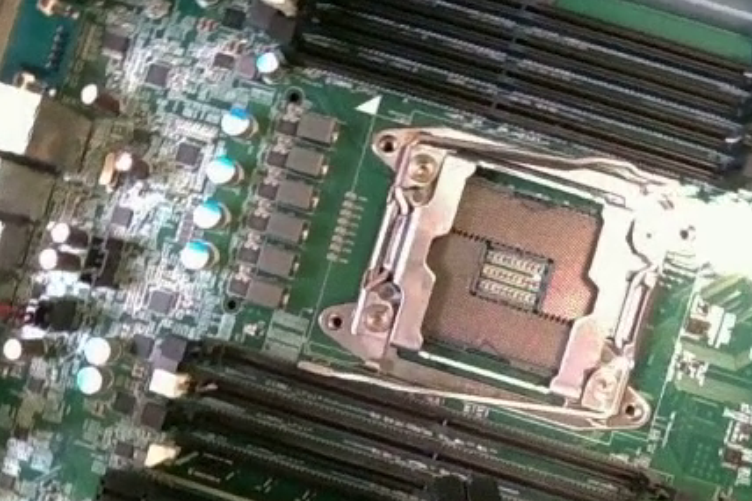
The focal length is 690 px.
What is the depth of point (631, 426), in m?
0.206
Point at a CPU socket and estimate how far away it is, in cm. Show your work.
Location: (510, 278)
Edge pixels: (377, 243), (648, 303)
Span in the image = √((648 - 377)² + (303 - 243)²) = 278 px
Real span ≈ 8.2 cm
Distance = focal length × real span / span in the image = 690 × 8.2 / 278 = 20.4 cm
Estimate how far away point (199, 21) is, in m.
0.212
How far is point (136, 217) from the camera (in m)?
0.213
